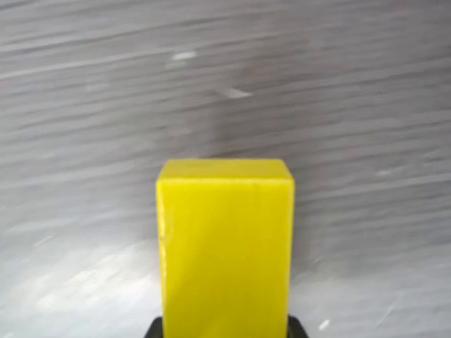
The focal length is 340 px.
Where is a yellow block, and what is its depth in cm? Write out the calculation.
Location: (224, 202)
Endpoints: (163, 299), (287, 299)
Span in pixels = 287 - 163 = 124 px
True span ~ 2.8 cm
Depth = focal length * true span / span in pixels = 340 * 2.8 / 124 = 7.7 cm
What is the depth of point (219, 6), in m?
0.094
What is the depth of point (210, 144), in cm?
10.2
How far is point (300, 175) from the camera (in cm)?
10.3
